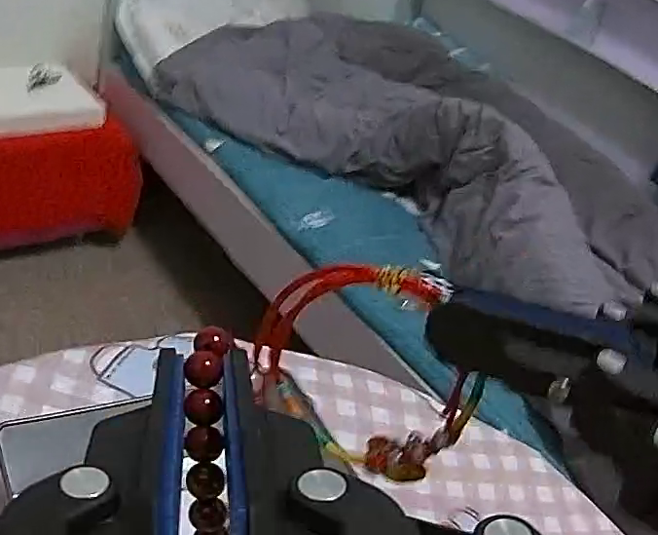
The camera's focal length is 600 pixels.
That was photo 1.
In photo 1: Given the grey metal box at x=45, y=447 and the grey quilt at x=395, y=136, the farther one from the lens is the grey quilt.
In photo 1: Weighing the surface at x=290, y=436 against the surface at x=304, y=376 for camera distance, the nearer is the surface at x=290, y=436.
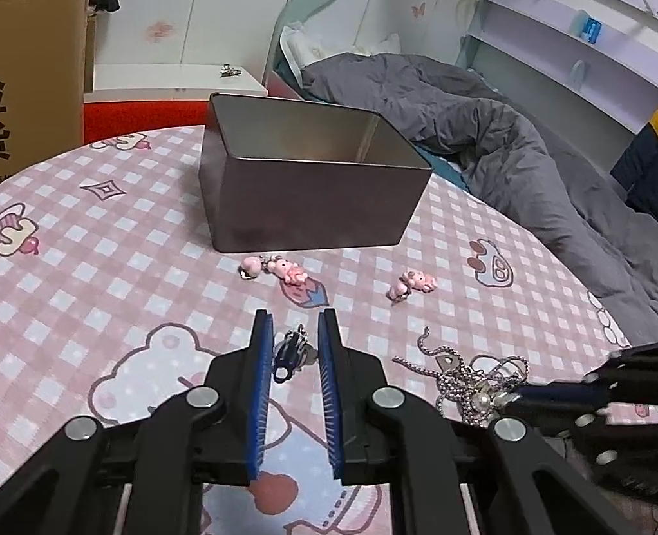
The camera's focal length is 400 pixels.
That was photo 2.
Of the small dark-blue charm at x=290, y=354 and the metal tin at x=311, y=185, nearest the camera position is the small dark-blue charm.
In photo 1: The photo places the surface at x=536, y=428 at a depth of 834 mm.
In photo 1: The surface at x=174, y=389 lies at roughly 106 mm from the camera.
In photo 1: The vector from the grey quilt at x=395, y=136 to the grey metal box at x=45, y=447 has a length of 1072 mm.
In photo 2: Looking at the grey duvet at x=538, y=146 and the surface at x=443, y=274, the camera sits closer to the surface at x=443, y=274.
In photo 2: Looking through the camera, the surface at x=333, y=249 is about 278 mm away.
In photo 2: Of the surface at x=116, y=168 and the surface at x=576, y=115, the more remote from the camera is the surface at x=576, y=115.
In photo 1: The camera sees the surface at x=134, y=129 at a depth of 1425 mm.
